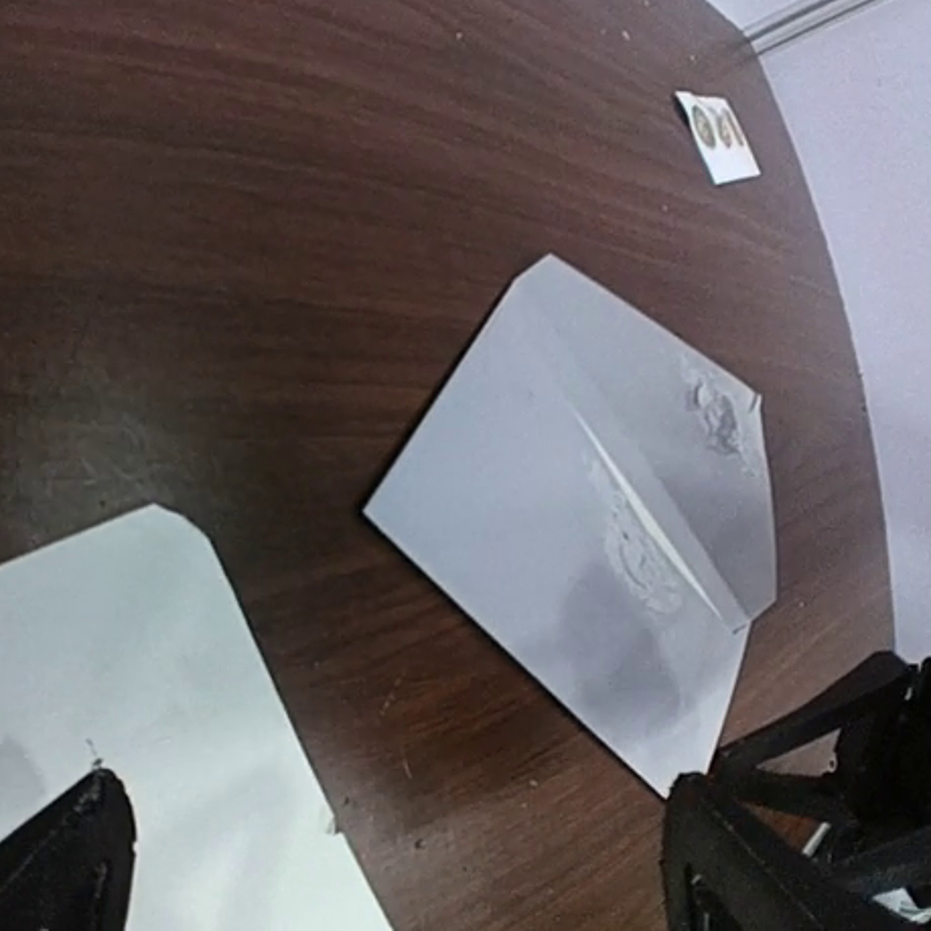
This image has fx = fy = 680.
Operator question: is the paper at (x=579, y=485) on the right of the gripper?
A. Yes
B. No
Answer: A
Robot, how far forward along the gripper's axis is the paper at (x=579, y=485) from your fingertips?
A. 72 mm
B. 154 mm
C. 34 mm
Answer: B
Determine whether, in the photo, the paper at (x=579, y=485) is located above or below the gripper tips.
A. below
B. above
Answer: B
